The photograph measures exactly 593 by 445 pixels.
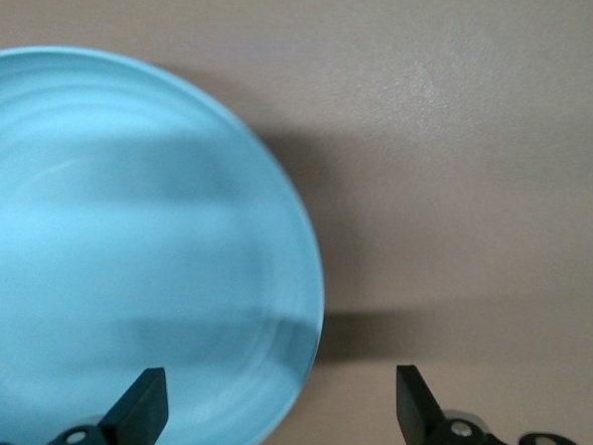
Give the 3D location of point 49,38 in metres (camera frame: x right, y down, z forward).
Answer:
(-0.103, -0.076, 0.165)

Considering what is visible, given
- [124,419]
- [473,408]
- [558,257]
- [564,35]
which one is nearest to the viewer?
[124,419]

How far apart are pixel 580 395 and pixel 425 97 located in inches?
6.82

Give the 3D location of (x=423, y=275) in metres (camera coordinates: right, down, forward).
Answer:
(0.060, 0.025, 0.183)

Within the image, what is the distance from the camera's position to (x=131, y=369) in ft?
0.649

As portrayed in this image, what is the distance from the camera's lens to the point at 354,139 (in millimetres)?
170

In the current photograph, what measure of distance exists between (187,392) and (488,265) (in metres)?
0.161

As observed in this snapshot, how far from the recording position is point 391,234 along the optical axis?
0.179m

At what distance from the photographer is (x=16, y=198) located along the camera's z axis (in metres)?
0.180

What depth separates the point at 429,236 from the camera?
0.585ft

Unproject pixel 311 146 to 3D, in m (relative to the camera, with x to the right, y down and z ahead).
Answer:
(0.007, -0.033, 0.171)

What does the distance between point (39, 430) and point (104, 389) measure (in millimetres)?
40

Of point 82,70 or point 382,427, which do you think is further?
point 382,427

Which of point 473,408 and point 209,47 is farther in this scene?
point 473,408

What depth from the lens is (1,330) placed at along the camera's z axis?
195 mm

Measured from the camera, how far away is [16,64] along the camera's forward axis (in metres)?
0.151

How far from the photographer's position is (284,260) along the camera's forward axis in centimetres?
17.8

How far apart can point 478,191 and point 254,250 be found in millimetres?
105

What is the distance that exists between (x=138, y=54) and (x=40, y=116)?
0.163ft

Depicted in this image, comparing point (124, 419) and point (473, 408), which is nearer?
point (124, 419)

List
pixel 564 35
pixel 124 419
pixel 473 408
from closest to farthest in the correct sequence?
pixel 124 419
pixel 564 35
pixel 473 408

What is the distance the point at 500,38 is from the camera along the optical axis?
0.157m

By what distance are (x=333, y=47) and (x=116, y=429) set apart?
0.156 metres
